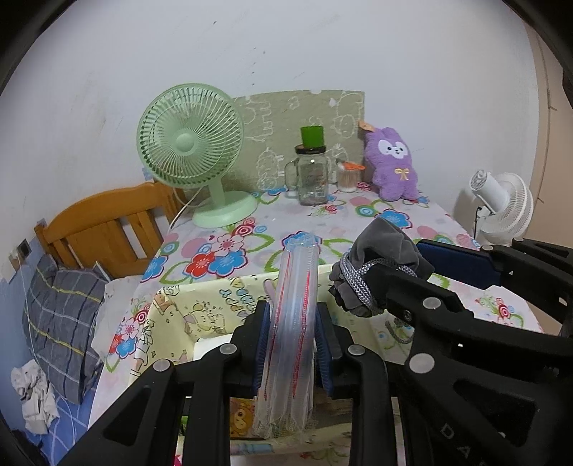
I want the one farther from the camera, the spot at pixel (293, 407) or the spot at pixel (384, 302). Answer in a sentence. The spot at pixel (384, 302) is deeper.
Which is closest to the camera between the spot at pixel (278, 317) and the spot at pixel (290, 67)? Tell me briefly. The spot at pixel (278, 317).
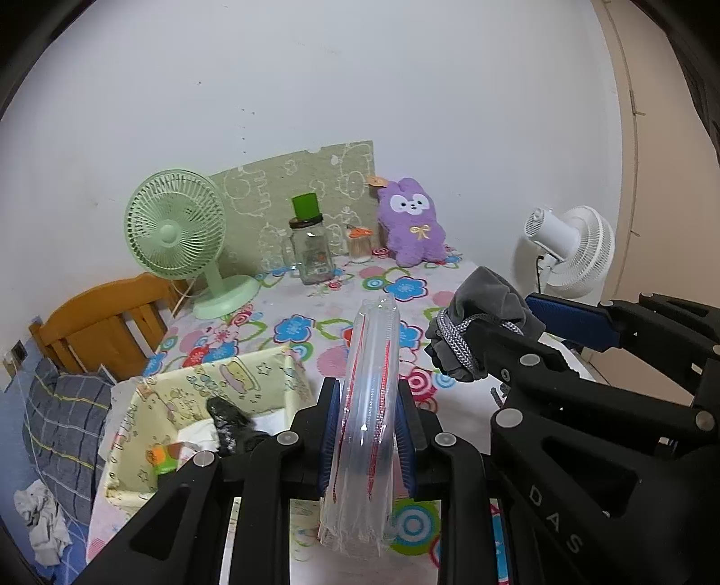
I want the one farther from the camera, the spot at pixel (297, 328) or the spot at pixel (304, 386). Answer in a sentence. The spot at pixel (297, 328) is deeper.
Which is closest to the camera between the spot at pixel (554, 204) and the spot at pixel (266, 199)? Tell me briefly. The spot at pixel (266, 199).
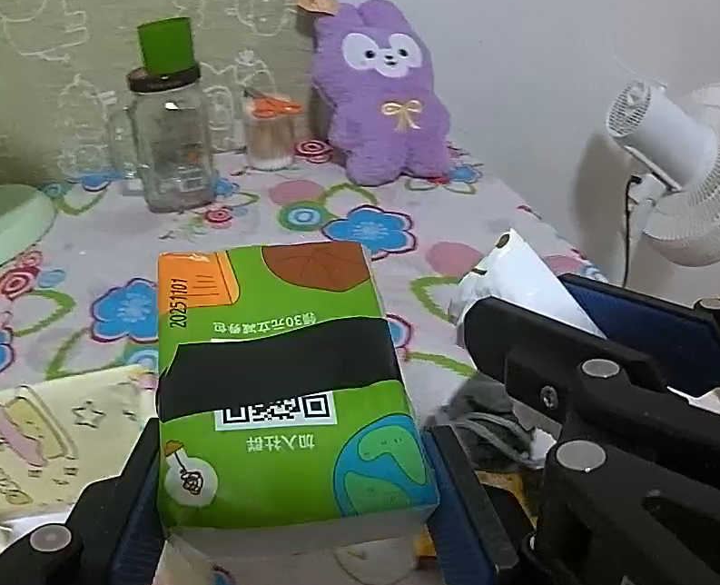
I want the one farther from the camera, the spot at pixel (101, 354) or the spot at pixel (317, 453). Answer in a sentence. The spot at pixel (101, 354) is deeper.
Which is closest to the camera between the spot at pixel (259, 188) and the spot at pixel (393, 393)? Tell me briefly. The spot at pixel (393, 393).
